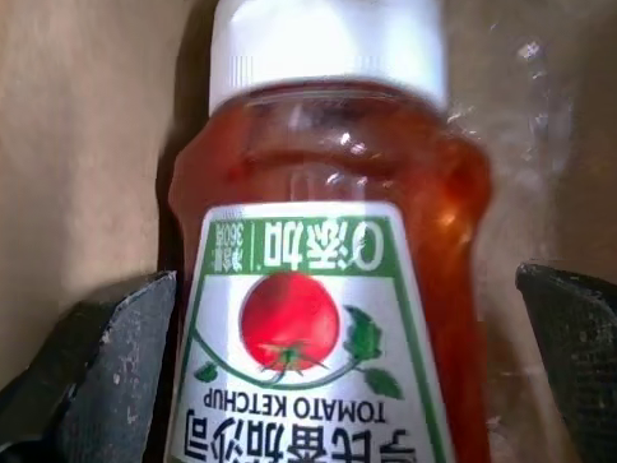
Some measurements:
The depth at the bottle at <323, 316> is 3.3 inches.
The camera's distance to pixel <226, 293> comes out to 3.5 inches.
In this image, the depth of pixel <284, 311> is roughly 3.3 inches.
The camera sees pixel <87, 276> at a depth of 3.6 inches.
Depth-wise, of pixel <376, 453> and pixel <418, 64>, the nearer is pixel <376, 453>.
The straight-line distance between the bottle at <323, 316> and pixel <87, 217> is 1.9 inches.
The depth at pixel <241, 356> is 3.4 inches.
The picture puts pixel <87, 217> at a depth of 3.7 inches.
